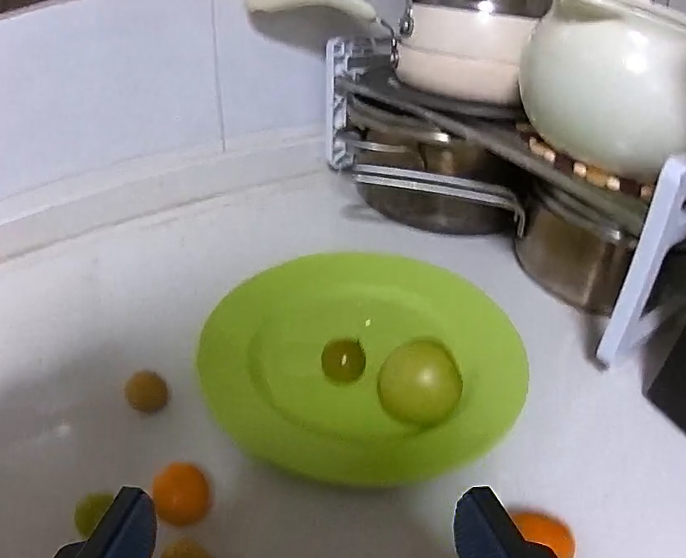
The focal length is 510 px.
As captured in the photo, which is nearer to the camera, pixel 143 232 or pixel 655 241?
pixel 655 241

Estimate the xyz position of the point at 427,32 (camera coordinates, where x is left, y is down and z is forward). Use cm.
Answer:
(-8.0, -22.8, 42.5)

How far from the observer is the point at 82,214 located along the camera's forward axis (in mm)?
484

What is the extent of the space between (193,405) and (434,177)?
284mm

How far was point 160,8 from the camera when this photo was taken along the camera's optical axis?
435mm

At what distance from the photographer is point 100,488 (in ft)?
0.822

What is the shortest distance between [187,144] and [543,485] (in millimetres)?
474

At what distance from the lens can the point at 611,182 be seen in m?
0.314

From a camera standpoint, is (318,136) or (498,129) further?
(318,136)

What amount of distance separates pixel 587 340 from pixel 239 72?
435 mm

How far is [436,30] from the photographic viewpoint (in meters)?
0.419

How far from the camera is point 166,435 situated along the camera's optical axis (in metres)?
0.287

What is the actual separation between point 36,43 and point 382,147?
34.5 centimetres

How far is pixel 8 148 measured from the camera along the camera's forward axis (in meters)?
0.420

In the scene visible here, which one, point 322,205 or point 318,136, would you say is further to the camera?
point 318,136

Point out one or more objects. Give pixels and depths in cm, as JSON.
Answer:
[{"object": "small dark green fruit", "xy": [344, 358], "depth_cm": 31.3}, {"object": "green plate", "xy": [233, 382], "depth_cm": 30.8}, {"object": "pale green apple", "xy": [420, 382], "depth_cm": 27.6}]

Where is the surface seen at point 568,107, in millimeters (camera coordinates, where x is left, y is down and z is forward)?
(-152, -120, 307)

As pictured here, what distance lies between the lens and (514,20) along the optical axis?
1.289 ft
